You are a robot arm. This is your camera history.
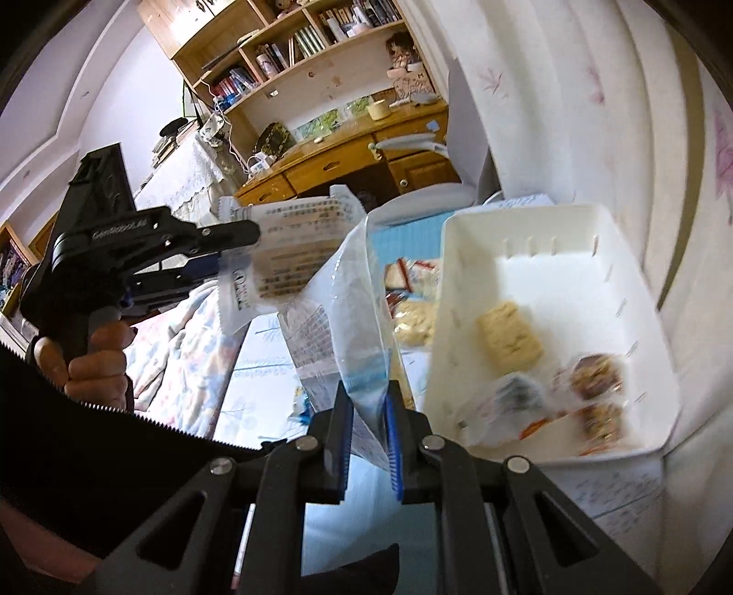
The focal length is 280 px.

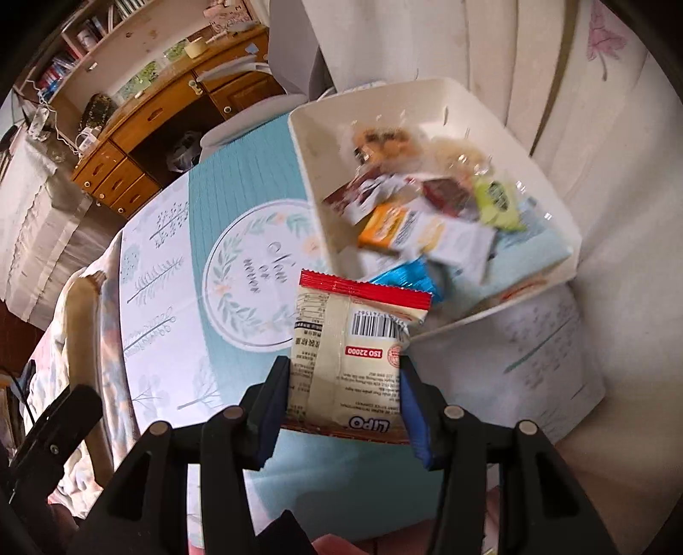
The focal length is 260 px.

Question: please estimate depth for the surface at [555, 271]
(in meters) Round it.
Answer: 0.19 metres

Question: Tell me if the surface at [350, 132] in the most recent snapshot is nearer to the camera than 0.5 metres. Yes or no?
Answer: yes

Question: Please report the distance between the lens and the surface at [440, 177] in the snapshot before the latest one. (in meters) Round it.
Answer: 1.14 metres

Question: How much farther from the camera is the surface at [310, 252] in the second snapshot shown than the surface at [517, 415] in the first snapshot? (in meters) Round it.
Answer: 0.11 metres

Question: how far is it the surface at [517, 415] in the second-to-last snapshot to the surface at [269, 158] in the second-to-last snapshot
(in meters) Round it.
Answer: 1.70 metres

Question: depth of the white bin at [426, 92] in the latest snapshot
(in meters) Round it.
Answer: 0.28 metres

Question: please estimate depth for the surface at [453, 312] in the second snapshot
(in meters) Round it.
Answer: 0.21 metres

